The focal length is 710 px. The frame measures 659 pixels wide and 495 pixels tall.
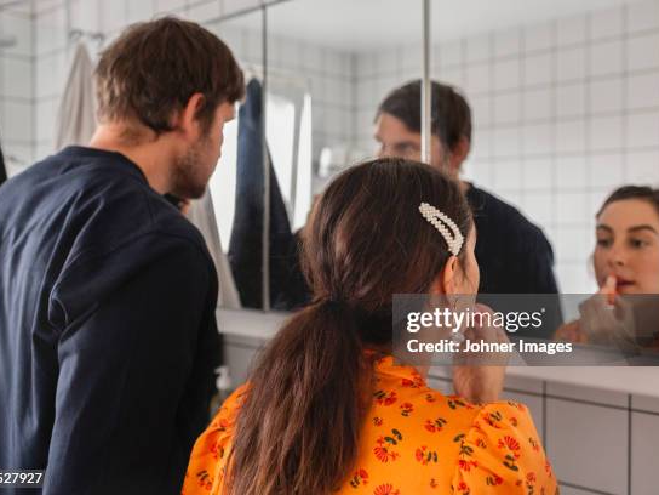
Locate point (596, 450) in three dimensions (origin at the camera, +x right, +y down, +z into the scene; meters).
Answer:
(0.40, 0.30, 1.07)

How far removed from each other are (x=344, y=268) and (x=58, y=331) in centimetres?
42

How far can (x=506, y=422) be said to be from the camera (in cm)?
71

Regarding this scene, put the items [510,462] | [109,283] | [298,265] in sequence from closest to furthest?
[510,462]
[109,283]
[298,265]

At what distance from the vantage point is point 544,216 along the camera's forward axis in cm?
109

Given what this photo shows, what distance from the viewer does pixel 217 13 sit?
1542mm

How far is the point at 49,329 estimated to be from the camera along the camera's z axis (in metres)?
0.93

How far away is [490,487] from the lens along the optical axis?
666 millimetres

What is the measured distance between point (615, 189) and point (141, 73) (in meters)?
0.70

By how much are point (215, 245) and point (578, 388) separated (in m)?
0.70

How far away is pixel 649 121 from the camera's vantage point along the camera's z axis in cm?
98

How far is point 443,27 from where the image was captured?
3.82ft

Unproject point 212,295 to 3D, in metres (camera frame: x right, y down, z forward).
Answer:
(-0.16, 0.07, 0.97)

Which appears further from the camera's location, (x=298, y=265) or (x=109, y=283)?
(x=298, y=265)

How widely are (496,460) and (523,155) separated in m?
0.59

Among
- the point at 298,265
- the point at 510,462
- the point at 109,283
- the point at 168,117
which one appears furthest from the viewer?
the point at 298,265

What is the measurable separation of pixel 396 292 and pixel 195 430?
42 cm

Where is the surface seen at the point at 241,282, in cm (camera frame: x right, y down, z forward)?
(-17, 7, 142)

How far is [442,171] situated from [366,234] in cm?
13

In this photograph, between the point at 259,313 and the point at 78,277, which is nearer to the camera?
the point at 78,277

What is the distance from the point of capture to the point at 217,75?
3.49ft

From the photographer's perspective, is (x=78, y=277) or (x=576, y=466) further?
(x=576, y=466)

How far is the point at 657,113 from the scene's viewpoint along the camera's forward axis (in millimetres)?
959
